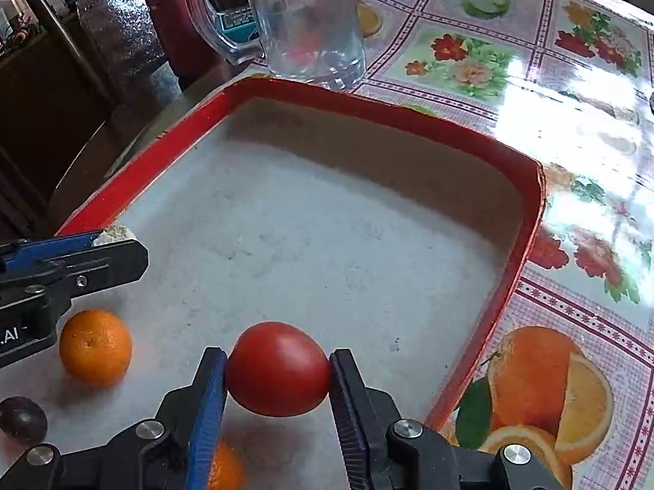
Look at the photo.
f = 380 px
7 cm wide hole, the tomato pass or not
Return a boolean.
true

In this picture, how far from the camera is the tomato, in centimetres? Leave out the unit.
10.8

